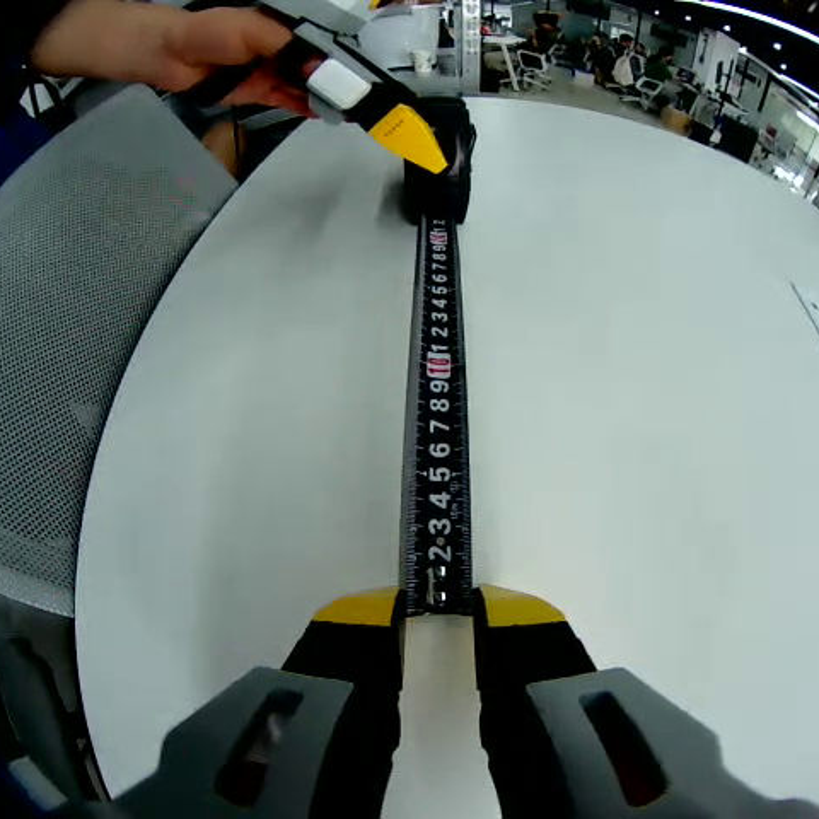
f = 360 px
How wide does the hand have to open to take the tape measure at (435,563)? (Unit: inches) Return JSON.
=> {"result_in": 0.9}
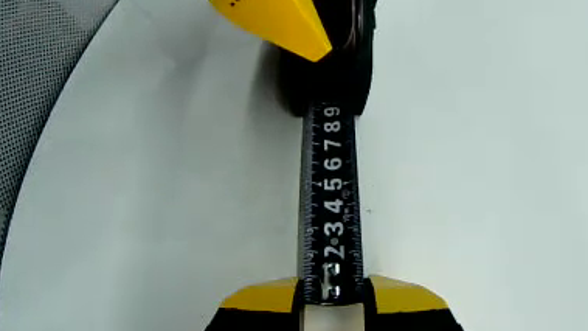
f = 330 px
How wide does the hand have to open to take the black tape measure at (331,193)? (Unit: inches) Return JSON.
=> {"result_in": 0.9}
